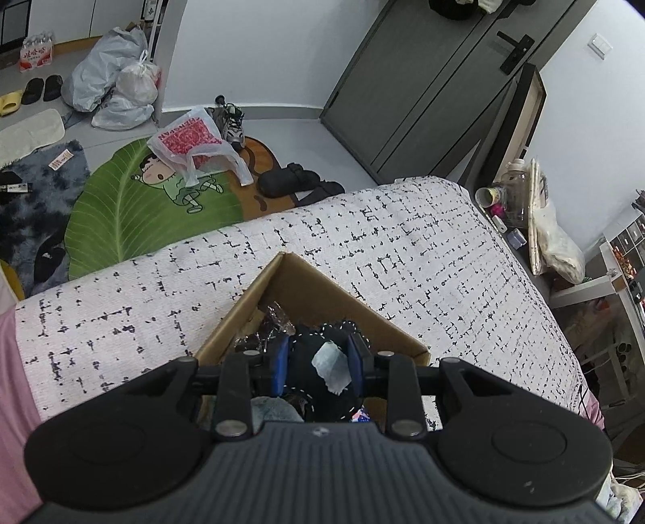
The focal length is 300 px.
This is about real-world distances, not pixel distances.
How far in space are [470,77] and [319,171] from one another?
0.81m

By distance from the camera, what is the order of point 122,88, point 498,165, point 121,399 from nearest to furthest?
point 121,399
point 498,165
point 122,88

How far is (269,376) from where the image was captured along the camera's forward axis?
0.10 m

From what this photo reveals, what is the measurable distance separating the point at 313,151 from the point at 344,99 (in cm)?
39.5

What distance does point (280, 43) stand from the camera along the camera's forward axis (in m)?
1.01

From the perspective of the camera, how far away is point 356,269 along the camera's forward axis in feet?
1.29

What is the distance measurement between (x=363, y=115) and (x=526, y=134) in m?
0.84

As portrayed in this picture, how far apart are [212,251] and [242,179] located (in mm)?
780

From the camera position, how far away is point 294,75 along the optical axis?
48.23 inches

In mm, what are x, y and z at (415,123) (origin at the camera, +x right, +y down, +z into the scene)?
(441, -667, 1216)

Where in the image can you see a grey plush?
(274, 407)

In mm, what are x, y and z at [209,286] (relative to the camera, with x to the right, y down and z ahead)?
(-110, 17, 286)

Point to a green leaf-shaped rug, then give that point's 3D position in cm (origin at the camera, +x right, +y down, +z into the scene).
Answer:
[121, 202], at (-62.0, -20.9, 77.4)

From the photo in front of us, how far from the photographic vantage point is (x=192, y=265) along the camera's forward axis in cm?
28.8

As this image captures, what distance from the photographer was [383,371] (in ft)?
0.33

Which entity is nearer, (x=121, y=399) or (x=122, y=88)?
(x=121, y=399)

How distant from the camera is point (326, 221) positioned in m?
0.41

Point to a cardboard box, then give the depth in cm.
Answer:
[323, 288], 24.9 cm

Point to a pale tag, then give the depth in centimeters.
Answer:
(331, 365), 13.4 centimeters

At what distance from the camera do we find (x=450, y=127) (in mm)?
1106

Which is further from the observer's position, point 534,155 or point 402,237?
point 534,155
